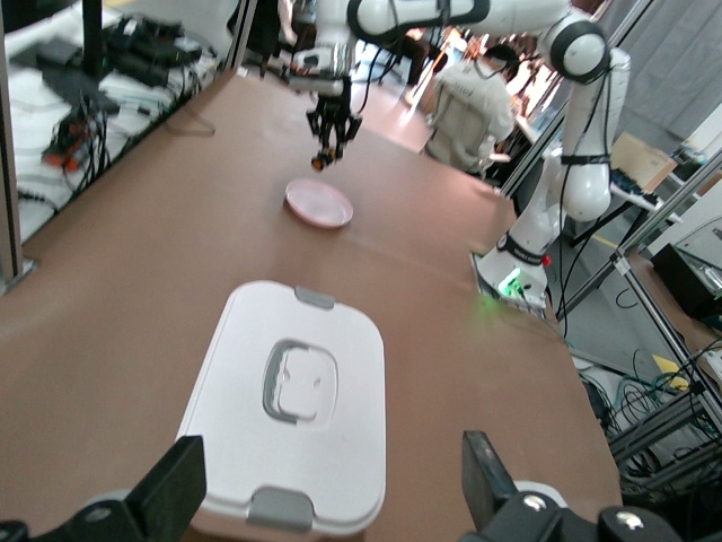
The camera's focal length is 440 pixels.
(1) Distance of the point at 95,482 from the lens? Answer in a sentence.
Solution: The point at 95,482 has a depth from the camera of 51.6 cm.
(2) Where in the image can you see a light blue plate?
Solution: I can't spot any light blue plate.
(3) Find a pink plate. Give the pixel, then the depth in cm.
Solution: 320,206, 113.4 cm
